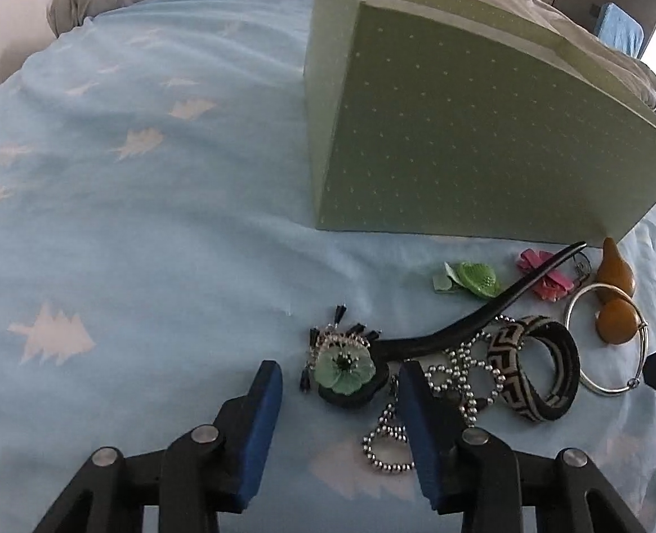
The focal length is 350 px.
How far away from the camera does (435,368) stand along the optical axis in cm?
12.8

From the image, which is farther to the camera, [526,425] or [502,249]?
[502,249]

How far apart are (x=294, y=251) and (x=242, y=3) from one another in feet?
1.758

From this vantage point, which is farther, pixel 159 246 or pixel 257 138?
pixel 257 138

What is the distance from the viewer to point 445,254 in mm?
167

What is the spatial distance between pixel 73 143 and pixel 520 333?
0.300 m

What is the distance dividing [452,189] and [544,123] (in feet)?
0.177

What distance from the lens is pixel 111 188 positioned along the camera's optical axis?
0.168 m

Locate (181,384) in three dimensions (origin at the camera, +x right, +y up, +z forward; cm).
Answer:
(-5.4, -4.2, 11.3)

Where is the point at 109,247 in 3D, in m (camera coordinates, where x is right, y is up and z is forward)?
(-0.106, 0.010, 0.144)

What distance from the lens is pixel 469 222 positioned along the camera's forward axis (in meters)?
0.169

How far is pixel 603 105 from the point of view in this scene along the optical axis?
105 mm

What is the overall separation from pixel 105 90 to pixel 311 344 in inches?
11.78

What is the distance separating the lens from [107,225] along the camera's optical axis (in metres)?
0.152

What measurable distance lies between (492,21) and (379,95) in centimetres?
21.7

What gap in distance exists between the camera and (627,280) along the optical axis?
0.155 meters

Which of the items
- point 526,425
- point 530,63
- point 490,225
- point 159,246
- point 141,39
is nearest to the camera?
point 530,63

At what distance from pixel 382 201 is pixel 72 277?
0.493ft

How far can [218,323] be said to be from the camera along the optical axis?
0.131 metres

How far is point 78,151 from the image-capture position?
187mm

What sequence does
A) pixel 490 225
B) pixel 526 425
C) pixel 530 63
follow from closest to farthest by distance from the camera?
pixel 530 63 < pixel 526 425 < pixel 490 225

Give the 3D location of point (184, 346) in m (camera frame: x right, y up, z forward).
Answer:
(-0.055, -0.030, 0.122)
